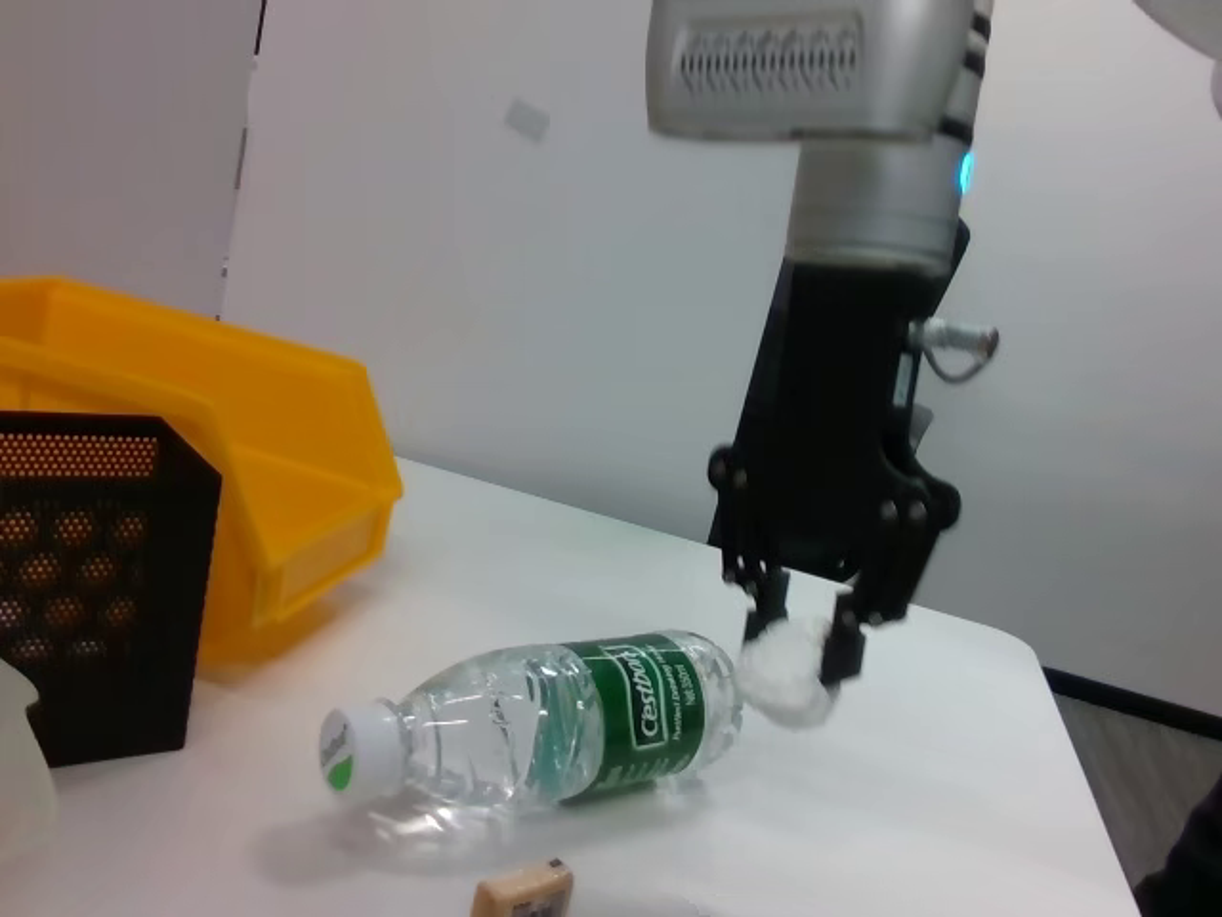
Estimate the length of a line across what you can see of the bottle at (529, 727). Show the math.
Physical span ≈ 5.8 cm
Endpoints: (518, 647), (540, 803)
Span in pixels = √((540 - 518)² + (803 - 647)²) = 158 px
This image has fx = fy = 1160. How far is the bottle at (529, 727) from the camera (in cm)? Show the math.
Distance = focal length × physical span / span in pixels = 1160 × 5.8 / 158 = 42.6 cm
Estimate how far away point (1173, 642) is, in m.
2.65
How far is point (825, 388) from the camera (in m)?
0.37
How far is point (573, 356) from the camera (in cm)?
86.2
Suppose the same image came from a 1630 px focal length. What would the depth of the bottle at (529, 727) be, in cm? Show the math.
Distance = focal length × physical span / span in pixels = 1630 × 5.8 / 158 = 59.8 cm
